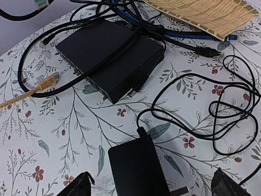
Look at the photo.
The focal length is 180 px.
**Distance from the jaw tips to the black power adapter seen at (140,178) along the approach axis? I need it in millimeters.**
31mm

